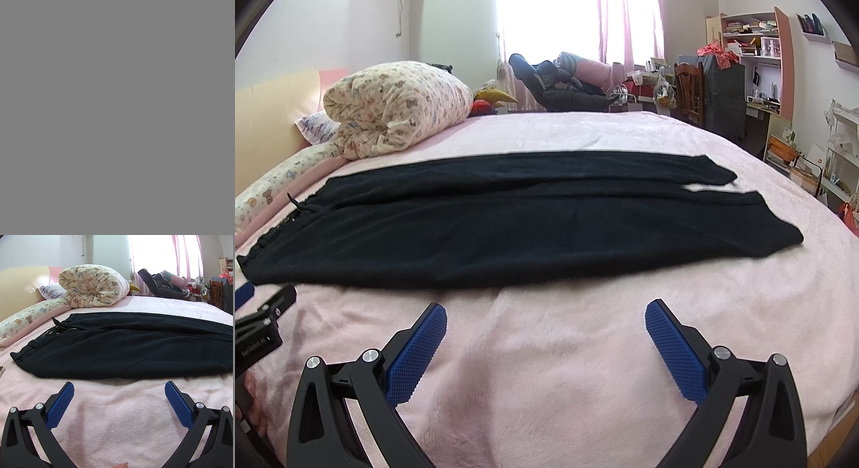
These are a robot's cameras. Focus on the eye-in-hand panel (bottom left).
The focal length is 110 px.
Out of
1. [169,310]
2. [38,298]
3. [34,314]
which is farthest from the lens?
[38,298]

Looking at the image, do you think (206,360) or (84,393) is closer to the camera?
(84,393)

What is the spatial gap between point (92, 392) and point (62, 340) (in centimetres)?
18.9

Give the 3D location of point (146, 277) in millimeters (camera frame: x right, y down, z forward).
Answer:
(458, -1163, 1394)

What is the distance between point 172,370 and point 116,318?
24.7 cm

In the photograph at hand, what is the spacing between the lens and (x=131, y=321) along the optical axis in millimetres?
316

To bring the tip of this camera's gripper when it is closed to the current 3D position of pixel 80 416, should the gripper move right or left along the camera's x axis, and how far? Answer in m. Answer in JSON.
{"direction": "left", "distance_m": 0.045}

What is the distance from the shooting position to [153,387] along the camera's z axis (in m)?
0.132

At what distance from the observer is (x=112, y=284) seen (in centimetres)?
61.8

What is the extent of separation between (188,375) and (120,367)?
0.109 meters

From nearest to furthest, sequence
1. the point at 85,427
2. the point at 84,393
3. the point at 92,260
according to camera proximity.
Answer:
the point at 85,427 → the point at 84,393 → the point at 92,260

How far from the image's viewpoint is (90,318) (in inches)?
16.62

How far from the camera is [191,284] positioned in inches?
60.32

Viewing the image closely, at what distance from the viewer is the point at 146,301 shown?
0.800 meters

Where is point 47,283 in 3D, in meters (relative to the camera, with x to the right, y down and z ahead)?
(-0.768, -0.751, 0.862)

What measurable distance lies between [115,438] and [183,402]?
0.072 meters

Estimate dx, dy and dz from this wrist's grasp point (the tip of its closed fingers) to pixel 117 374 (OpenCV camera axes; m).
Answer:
(-0.003, -0.004, 0.019)

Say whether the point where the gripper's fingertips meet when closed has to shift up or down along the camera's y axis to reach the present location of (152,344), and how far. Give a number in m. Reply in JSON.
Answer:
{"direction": "up", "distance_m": 0.051}

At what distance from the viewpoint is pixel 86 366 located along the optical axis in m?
0.171

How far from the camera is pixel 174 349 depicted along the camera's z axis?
0.680 feet

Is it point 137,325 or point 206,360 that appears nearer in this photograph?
point 206,360

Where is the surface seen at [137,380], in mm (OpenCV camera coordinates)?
(29, 40, 145)

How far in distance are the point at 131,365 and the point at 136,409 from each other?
0.069m

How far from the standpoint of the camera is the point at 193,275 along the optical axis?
1.594 metres

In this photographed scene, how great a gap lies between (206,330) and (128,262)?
243.1 centimetres

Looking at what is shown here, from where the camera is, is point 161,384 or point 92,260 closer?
point 161,384

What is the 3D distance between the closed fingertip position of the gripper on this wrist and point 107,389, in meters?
0.022
